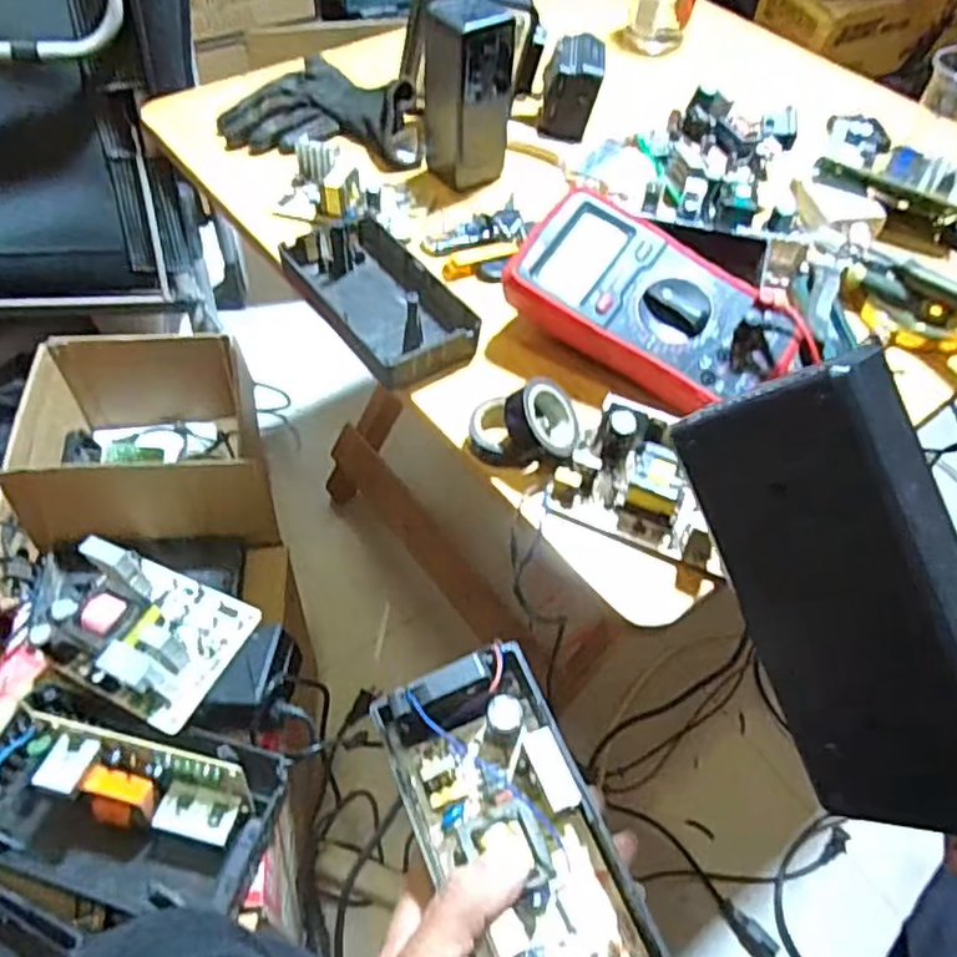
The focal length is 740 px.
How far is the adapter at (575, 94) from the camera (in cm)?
66.4
